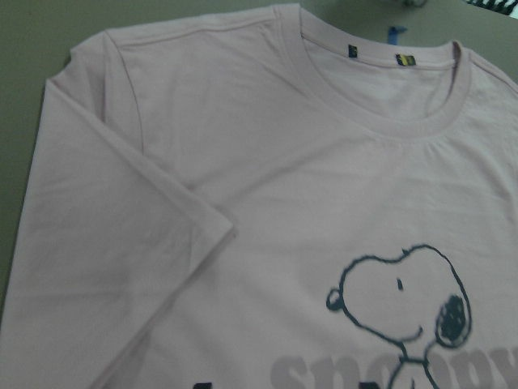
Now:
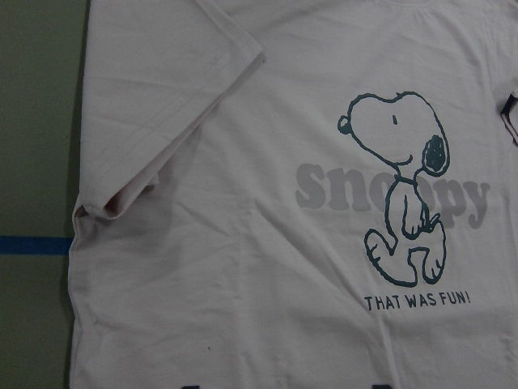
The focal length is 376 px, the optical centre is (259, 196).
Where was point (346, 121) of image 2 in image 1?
[336, 295]
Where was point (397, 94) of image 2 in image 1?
[403, 250]
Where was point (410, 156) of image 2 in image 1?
[420, 328]
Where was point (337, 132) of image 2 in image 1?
[325, 311]
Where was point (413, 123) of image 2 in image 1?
[424, 285]
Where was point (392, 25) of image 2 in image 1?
[396, 164]
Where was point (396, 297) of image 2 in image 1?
out of view
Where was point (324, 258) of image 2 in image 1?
out of view
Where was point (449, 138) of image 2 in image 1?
[471, 297]
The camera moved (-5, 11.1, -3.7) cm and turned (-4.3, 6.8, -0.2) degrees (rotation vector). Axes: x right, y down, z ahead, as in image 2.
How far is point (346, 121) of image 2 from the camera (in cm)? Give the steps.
In image 1: (336, 295)
Lens distortion: small
With the camera's turn undone = (336, 295) rotated by (4.3, -6.8, 0.2) degrees = (289, 264)
Disparity in y = 264 - 121 = 143 px
Pixels from centre = 264 - 196 = 68 px
Depth = (focal length × move down - pixels from centre × move ahead) / disparity = (376 × 11.1 - 68 × (-3.7)) / 143 = (4173.6 - (-251.6)) / 143 = 4425.2 / 143 = 30.9 cm
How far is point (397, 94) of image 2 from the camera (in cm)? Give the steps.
In image 1: (403, 250)
Lens distortion: small
With the camera's turn undone = (403, 250) rotated by (4.3, -6.8, 0.2) degrees = (353, 220)
Disparity in y = 220 - 94 = 126 px
Pixels from centre = 220 - 196 = 24 px
Depth = (focal length × move down - pixels from centre × move ahead) / disparity = (376 × 11.1 - 24 × (-3.7)) / 126 = (4173.6 - (-88.8)) / 126 = 4262.4 / 126 = 33.8 cm
